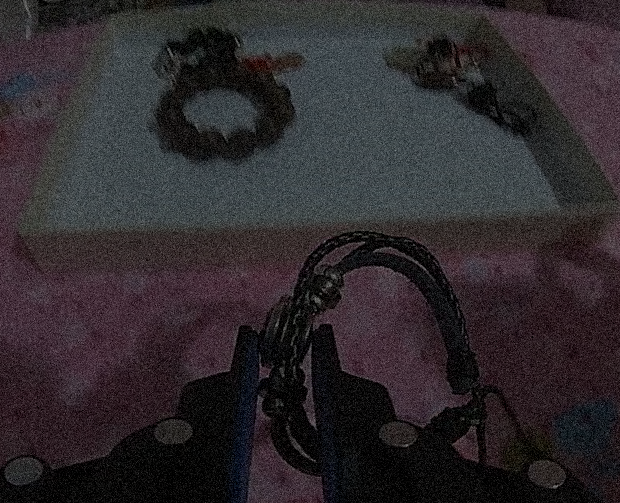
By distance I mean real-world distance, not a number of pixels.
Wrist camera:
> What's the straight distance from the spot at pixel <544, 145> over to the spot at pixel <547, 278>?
Somewhere around 11.9 cm.
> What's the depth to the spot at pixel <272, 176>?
Roughly 29.8 cm from the viewpoint.
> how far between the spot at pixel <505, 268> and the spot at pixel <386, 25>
approx 26.5 cm
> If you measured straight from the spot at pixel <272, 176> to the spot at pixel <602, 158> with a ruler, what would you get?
About 25.8 cm.
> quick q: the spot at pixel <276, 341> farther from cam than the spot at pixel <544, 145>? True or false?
False.
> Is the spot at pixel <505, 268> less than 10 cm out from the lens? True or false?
False.
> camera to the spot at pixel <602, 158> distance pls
Roughly 32.9 cm.
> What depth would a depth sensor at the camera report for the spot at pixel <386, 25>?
40.9 cm.
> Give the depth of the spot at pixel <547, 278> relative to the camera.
I'd estimate 26.0 cm.
